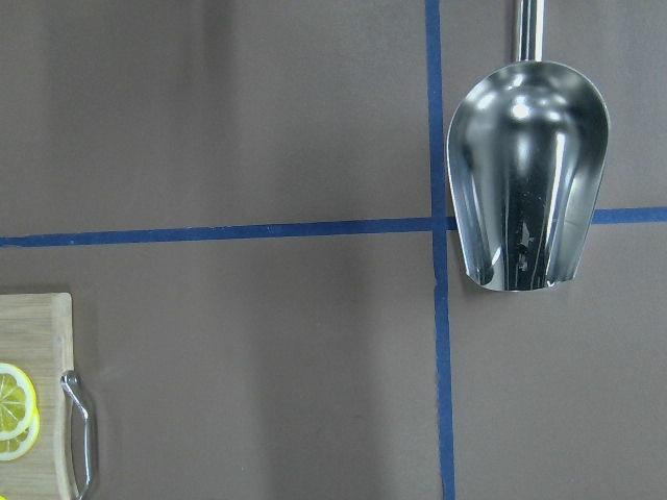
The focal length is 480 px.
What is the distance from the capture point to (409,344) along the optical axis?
353 millimetres

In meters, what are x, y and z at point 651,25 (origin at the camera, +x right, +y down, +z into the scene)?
(0.220, -0.154, 0.330)

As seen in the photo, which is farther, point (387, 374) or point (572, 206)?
point (387, 374)

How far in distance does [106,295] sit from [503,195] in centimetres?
31.1

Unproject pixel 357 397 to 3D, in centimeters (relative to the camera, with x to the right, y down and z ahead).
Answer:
(1.8, 11.1, 35.8)

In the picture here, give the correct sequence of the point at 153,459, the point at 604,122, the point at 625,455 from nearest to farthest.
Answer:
the point at 604,122 < the point at 625,455 < the point at 153,459

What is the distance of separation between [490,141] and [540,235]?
2.77 inches

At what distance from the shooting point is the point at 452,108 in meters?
0.350

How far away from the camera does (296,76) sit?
366 mm

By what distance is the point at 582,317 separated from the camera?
1.104 ft

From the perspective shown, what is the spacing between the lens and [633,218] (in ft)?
1.089

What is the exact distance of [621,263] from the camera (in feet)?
1.094

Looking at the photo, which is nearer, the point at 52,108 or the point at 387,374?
the point at 387,374

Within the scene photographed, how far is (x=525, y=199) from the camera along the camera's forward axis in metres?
0.314

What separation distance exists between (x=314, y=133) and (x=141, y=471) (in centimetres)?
29.9

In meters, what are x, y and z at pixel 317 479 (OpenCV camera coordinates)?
(-0.012, 0.175, 0.362)

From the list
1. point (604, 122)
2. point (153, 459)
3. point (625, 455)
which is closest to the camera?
point (604, 122)

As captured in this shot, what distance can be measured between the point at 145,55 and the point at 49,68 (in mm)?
85

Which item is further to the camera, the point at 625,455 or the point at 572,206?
the point at 625,455

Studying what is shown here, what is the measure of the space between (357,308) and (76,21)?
32.7 centimetres

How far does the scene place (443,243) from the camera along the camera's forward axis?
350 mm

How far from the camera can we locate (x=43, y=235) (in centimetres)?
39.4

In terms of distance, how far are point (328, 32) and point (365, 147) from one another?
0.092 meters
